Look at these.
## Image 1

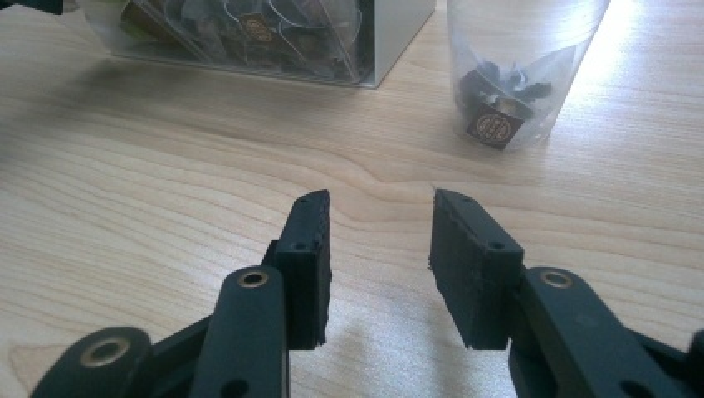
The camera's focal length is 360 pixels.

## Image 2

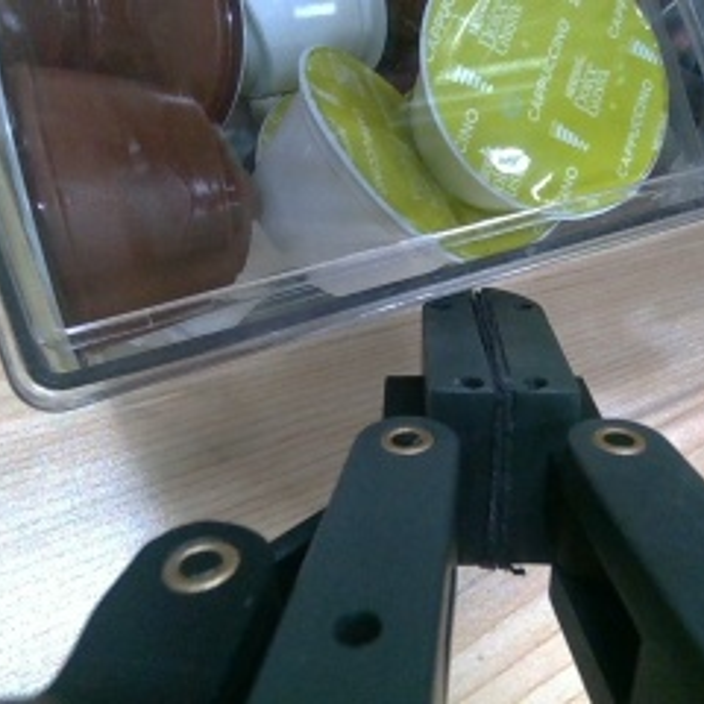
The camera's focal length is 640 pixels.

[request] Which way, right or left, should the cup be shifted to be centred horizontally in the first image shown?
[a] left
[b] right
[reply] [a]
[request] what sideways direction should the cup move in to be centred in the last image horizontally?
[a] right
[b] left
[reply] [a]
